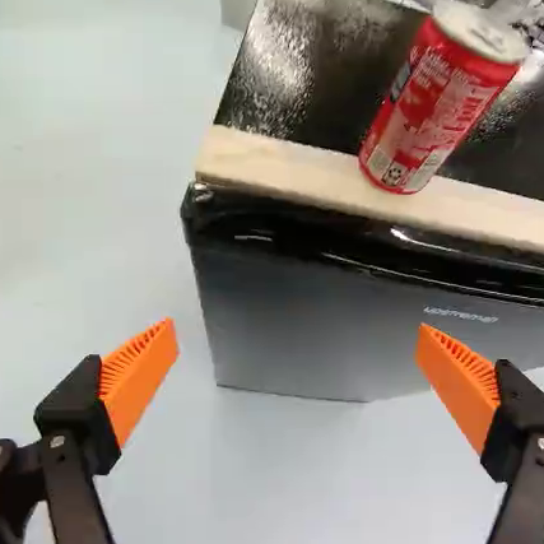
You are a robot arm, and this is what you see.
For the red can, the width is 2.1 inches.
Looking at the red can and the wooden strip, the one further back is the wooden strip.
The segment joining the red can and the wooden strip has a length of 4.3 inches.
